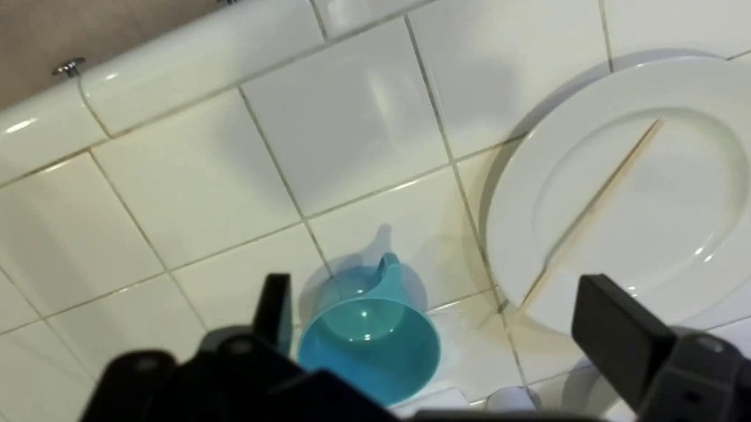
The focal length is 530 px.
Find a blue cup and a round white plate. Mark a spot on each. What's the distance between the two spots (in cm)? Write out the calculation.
Blue cup: pixel (370, 339), depth ≈ 42.6 cm
Round white plate: pixel (692, 220), depth ≈ 38.1 cm
Difference in the image plane ≈ 24.6 cm
Depth difference = 42.6 - 38.1 = 4.5 cm
Straight-line distance = √(difference in the image plane² + depth difference²) = √(24.6² + 4.5²) = 25.0 cm
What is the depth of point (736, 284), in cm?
38.7
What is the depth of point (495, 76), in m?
0.34
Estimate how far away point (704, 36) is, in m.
0.33
